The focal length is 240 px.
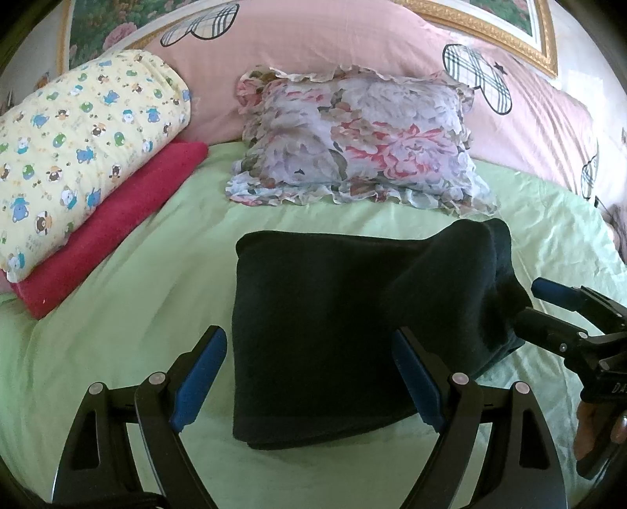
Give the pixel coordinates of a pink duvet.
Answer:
(332, 43)

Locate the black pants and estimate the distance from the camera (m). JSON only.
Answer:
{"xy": [332, 325], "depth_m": 0.147}

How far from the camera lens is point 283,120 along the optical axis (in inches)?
13.70

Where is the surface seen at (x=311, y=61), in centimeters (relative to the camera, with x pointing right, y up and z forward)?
(0.5, 37.5, 33.2)

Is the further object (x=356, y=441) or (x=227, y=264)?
(x=227, y=264)

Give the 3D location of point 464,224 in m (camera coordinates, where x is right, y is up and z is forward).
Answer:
(0.132, 0.033, 0.172)

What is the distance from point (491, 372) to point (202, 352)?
0.771 feet

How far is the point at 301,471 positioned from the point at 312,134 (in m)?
0.400

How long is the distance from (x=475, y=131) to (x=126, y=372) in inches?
26.41

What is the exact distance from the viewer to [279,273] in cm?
16.5

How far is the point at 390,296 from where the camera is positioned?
0.156 m

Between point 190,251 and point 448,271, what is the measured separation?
26.8 cm

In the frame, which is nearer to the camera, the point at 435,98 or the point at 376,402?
the point at 376,402

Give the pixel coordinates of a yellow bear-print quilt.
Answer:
[86,148]

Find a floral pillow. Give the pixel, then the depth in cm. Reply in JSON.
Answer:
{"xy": [352, 141], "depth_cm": 32.8}

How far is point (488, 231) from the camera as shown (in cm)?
15.6

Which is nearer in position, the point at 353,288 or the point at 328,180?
the point at 353,288

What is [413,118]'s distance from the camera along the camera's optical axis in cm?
30.7

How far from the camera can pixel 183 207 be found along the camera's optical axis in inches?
13.59

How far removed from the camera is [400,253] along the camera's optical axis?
0.182 m

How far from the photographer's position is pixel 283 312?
5.87 inches

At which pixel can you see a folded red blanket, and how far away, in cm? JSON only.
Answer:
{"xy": [113, 234], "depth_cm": 27.1}

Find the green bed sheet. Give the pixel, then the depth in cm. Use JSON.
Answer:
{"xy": [118, 313], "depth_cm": 19.5}
